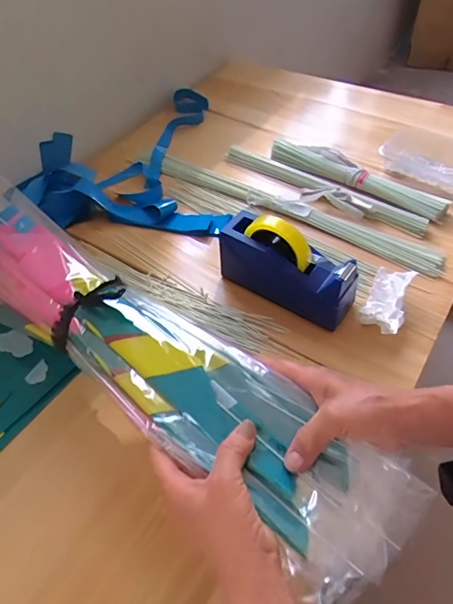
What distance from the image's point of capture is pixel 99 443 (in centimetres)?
51.8

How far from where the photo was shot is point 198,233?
0.727 m

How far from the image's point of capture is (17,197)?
609 millimetres

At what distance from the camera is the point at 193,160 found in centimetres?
91.0

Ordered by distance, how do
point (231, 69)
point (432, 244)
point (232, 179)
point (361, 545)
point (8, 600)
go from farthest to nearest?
1. point (231, 69)
2. point (232, 179)
3. point (432, 244)
4. point (8, 600)
5. point (361, 545)

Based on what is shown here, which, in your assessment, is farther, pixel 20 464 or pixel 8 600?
pixel 20 464

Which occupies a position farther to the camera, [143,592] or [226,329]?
[226,329]

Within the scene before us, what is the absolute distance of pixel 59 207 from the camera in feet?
2.537

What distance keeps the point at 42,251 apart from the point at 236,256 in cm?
26.4

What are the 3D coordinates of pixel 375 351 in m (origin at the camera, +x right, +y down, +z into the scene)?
(0.207, 0.069, 0.575)

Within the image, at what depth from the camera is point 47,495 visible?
489 mm

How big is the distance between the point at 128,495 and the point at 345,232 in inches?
20.96

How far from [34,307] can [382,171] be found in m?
0.678

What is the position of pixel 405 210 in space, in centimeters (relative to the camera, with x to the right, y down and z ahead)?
(31.3, -16.0, 72.3)

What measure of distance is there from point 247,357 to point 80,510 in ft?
0.909

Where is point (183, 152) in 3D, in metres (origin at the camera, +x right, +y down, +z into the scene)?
(-0.096, -0.334, 0.922)

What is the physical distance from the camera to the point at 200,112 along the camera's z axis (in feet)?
3.350

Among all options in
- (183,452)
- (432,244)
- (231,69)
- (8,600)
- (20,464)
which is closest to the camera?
(183,452)

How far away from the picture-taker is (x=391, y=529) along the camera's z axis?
33.2 centimetres

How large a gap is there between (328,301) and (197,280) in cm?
22.3

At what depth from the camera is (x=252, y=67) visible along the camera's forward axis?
1043 millimetres

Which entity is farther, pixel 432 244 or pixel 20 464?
pixel 432 244

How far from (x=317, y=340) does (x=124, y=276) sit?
32.3cm
